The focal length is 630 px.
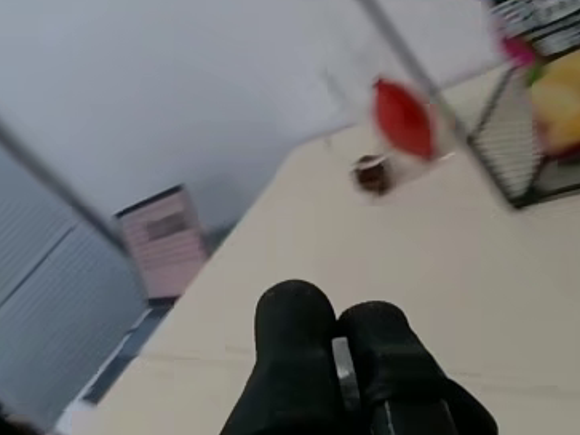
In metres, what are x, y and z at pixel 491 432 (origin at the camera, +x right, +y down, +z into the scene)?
(0.023, 0.024, 0.070)

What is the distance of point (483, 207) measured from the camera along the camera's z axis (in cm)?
48.2

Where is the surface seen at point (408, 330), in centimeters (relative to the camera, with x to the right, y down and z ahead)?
(1.7, 1.6, 8.9)

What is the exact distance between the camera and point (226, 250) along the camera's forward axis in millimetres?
811

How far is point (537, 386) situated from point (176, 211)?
858mm

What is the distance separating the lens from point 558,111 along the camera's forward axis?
15.73 inches

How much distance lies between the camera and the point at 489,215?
470 mm

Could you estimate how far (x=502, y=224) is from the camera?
45.0 cm

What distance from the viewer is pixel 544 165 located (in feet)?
1.521

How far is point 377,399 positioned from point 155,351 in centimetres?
68.6

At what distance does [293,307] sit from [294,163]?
0.799 m

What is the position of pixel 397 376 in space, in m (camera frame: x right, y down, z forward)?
(0.012, 0.018, 0.071)

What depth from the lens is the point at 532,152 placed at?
48.4cm

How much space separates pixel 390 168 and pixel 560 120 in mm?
234

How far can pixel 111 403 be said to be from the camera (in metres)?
0.695

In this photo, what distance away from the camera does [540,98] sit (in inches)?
15.78
